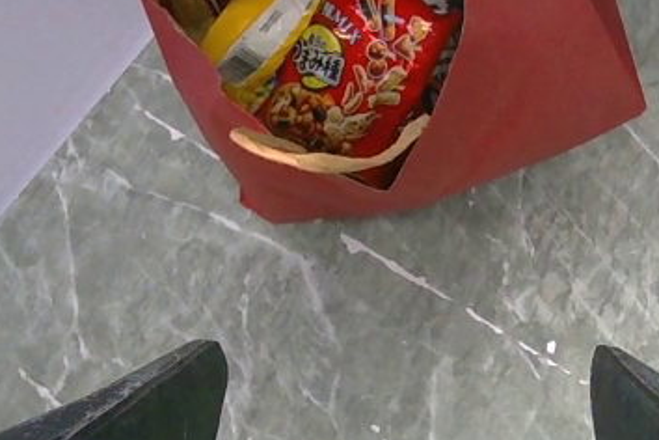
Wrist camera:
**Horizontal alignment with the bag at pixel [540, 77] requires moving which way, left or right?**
Right!

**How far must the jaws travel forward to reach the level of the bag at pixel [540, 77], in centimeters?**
Looks like 23.5 cm.

